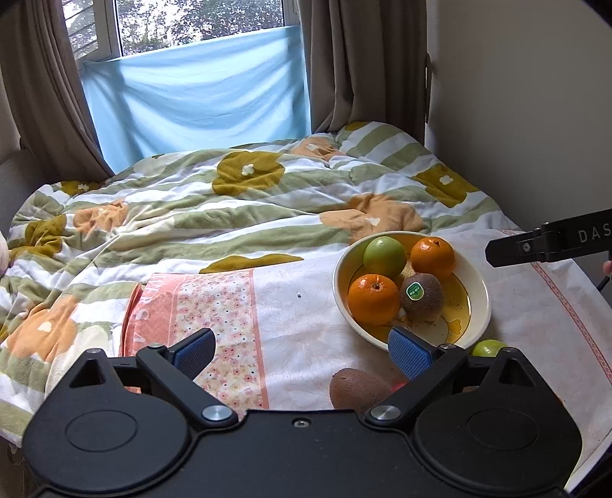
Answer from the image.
> is point column 479, row 140 closer than 60 cm to the camera
Yes or no?
no
> Answer this for the image: point column 323, row 251 closer to the camera than point column 295, row 47? Yes or no?
yes
> What depth does the camera see point column 319, row 372 at? Give it in centimetres. No need to be exact.
29 cm
